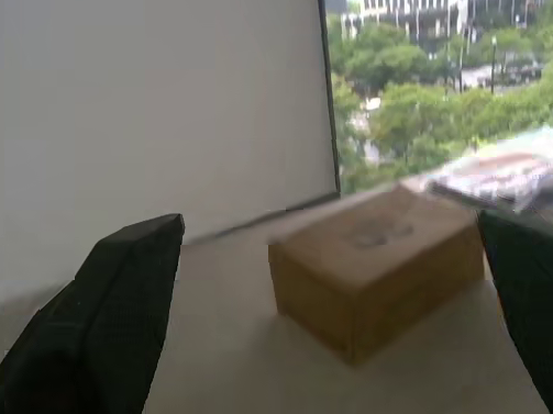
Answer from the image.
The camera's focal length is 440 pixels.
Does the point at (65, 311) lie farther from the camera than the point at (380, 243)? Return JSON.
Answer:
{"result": false}
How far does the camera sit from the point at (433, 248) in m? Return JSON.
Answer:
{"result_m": 0.413}
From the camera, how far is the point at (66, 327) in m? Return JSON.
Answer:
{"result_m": 0.063}
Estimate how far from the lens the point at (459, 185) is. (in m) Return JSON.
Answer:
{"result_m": 0.685}
